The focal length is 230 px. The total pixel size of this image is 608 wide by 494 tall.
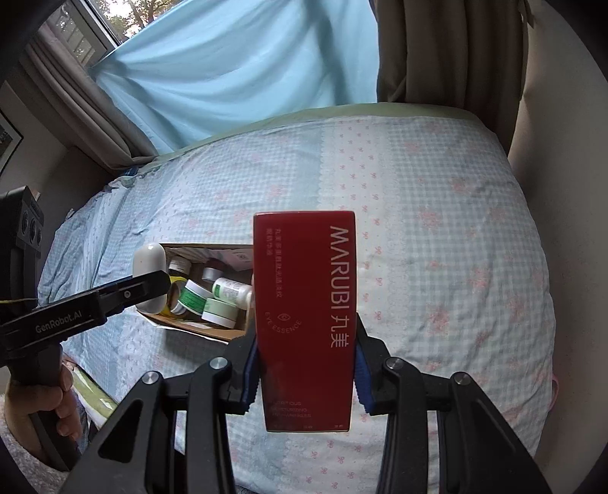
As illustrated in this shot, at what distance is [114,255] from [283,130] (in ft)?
2.679

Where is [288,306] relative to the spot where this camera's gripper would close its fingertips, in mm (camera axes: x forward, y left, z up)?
(-37, 8, 18)

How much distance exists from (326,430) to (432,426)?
309 millimetres

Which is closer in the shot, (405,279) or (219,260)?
(405,279)

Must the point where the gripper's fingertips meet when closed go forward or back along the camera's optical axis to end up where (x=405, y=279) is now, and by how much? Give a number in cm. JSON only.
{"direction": "forward", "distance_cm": 25.7}

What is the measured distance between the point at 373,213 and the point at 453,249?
17.8 centimetres

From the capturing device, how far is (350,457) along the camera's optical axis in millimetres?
284

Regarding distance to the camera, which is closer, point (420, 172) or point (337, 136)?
point (420, 172)

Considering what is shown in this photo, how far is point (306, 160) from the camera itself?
56.4 cm

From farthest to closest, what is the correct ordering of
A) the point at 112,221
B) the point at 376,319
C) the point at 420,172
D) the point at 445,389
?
the point at 112,221 → the point at 420,172 → the point at 376,319 → the point at 445,389

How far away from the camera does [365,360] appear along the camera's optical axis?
8.3 cm

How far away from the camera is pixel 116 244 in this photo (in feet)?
2.470

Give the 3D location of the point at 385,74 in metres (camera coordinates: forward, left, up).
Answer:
(0.524, -0.254, 0.581)

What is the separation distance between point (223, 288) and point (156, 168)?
80.8 centimetres

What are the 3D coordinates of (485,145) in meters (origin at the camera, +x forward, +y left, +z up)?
(0.425, -0.483, 0.306)

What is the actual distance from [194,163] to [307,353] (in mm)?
860

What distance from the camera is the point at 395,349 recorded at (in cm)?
34.8

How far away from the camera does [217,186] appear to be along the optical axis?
2.095 feet

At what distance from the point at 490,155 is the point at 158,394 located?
2.328 ft

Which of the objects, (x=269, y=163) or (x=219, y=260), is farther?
(x=269, y=163)

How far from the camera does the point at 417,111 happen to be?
1.734 feet

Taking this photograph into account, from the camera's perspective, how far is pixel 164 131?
99.7cm

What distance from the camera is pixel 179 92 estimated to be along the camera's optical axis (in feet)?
2.515

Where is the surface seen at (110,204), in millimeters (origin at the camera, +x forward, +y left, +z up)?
(800, 928, 266)

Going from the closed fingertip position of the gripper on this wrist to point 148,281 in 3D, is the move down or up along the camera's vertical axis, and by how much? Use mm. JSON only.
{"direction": "up", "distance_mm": 21}

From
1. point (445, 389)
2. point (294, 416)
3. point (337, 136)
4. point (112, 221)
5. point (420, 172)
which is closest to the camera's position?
point (445, 389)

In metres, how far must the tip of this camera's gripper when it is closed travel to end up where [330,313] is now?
0.041
